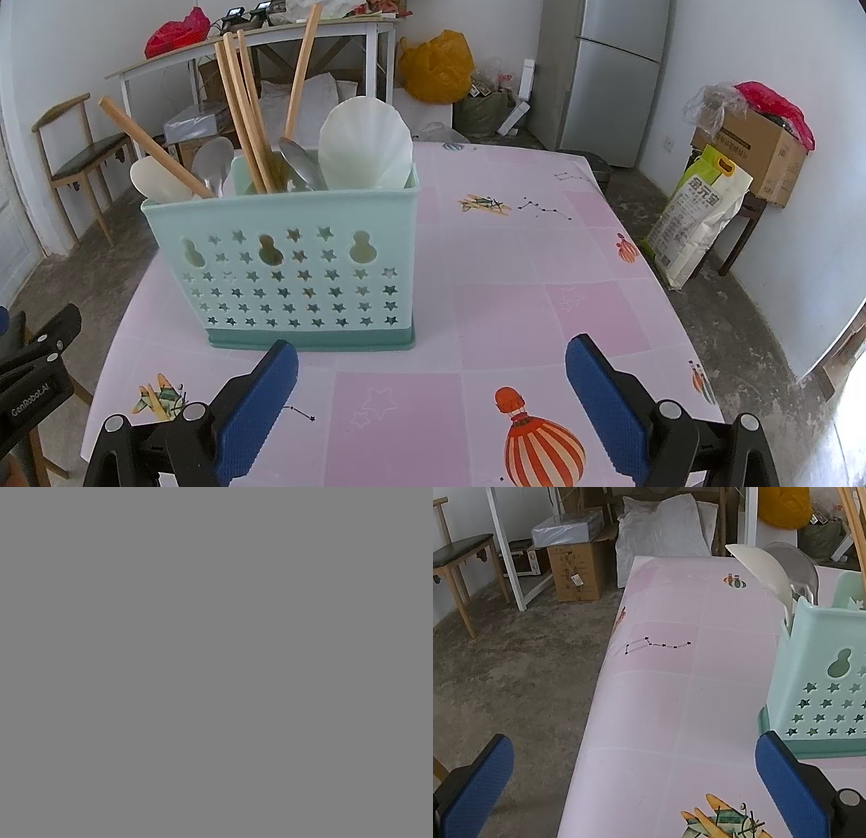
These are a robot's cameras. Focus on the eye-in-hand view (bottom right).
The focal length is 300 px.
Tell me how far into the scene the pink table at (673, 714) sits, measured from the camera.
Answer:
11.2 in.
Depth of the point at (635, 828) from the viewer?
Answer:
7.9 in.
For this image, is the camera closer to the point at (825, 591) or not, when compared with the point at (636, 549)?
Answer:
Yes.
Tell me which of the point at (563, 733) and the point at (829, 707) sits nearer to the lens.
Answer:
The point at (829, 707).
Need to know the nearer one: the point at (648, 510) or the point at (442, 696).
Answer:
The point at (442, 696).
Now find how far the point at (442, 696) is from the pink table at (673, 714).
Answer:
43.3 in.
